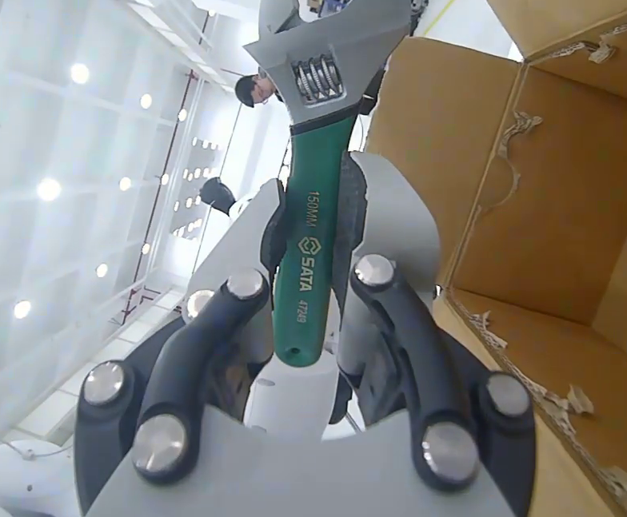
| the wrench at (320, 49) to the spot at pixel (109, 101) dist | 5.67 m |
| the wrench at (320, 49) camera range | 0.11 m |
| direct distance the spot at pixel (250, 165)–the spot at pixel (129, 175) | 2.00 m |
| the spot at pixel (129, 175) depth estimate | 5.71 m |
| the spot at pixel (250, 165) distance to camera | 6.72 m |
